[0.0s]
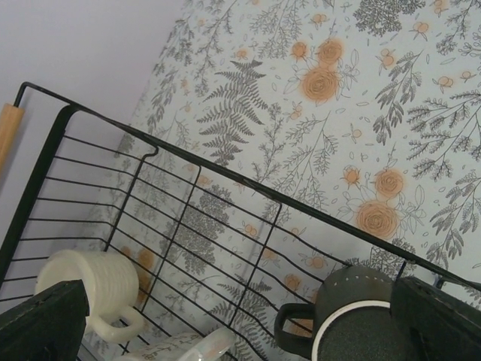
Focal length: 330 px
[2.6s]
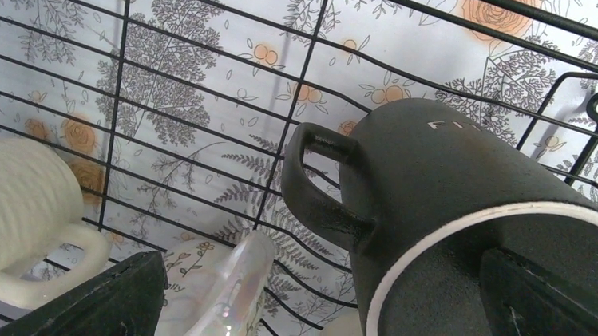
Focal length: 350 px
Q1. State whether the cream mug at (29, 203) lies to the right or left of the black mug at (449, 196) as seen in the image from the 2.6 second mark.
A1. Left.

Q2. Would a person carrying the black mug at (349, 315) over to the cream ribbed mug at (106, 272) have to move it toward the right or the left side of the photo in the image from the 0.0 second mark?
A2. Left.

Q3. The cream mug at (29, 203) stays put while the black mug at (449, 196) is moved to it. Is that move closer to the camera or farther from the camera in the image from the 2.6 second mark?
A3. Farther.

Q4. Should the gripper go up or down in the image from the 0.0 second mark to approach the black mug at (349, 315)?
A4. Down.

